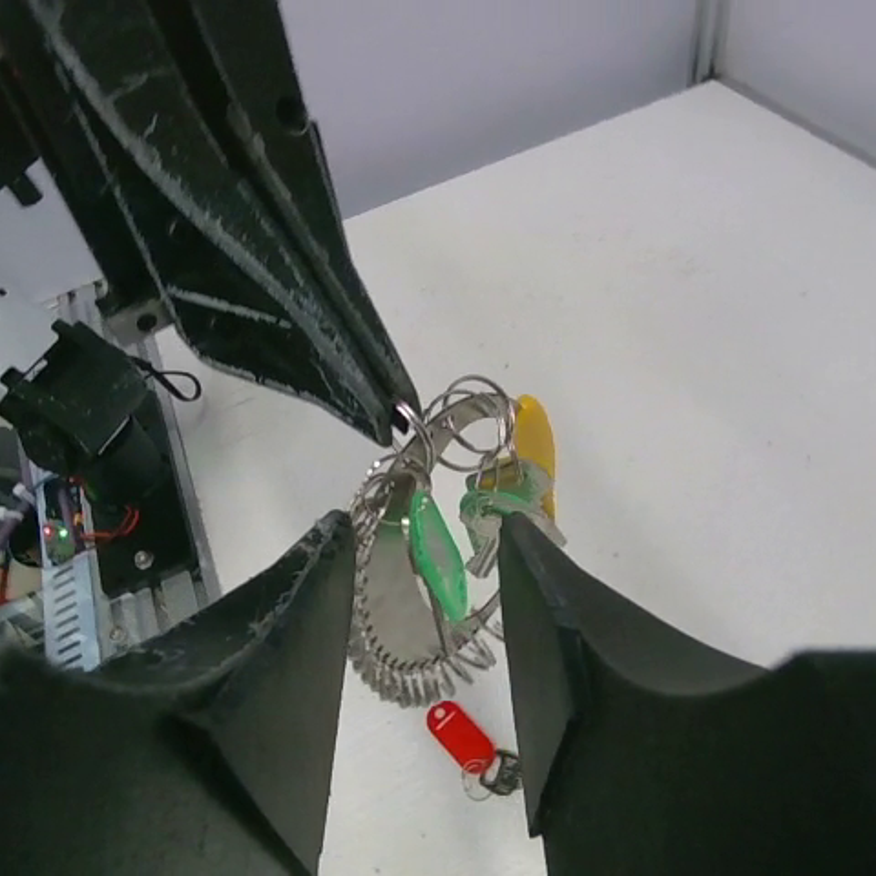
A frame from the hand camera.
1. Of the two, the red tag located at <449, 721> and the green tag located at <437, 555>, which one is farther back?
red tag
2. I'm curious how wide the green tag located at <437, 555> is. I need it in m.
0.012
